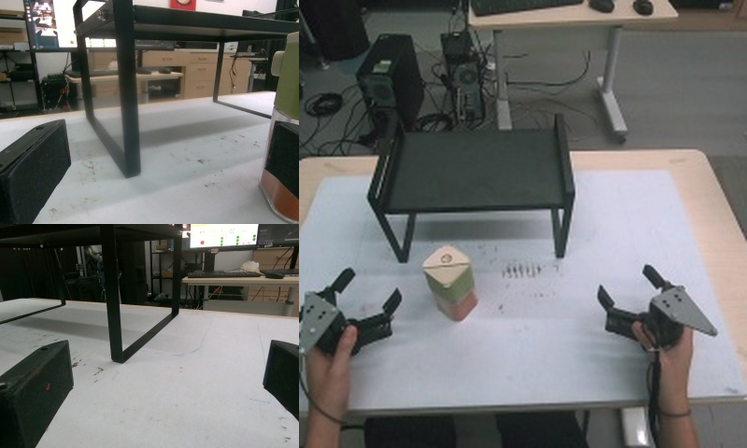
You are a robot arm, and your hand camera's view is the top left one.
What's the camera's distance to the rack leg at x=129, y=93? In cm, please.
Approx. 16.5 centimetres.

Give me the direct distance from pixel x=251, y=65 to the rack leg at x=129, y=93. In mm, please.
Approx. 2311 millimetres.

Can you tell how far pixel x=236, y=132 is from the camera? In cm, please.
Approx. 30.2 centimetres.

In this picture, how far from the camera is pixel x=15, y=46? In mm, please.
Approx. 2372 millimetres.

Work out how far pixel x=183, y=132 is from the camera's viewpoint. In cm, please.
Approx. 29.7 centimetres.

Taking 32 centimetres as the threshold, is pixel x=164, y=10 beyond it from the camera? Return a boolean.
False

